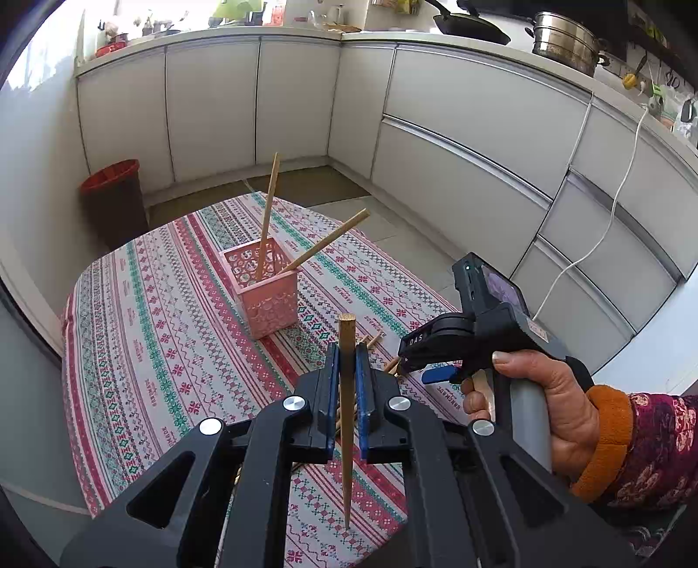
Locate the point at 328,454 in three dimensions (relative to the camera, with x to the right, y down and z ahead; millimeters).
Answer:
(-6, 46, 63)

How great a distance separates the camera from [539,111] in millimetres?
452

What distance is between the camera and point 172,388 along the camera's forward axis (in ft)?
0.86

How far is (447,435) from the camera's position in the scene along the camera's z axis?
0.216 feet

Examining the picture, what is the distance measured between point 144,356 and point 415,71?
1.08 m

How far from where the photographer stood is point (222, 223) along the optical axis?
1.604ft

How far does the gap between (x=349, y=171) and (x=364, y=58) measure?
59.4 centimetres

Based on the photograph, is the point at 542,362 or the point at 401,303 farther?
the point at 401,303

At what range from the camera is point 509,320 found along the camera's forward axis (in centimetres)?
15.2

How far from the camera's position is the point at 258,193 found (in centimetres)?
59.6

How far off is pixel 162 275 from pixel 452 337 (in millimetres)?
443

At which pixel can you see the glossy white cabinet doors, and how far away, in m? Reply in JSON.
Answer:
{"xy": [458, 131], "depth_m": 0.696}

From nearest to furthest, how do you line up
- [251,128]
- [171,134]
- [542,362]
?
[542,362], [171,134], [251,128]

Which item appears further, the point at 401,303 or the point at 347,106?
the point at 347,106

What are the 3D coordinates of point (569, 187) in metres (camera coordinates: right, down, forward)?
(0.558, -0.249, 0.477)

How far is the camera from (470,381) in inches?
7.88

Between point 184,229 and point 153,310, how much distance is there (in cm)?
20.0

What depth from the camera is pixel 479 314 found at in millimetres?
195
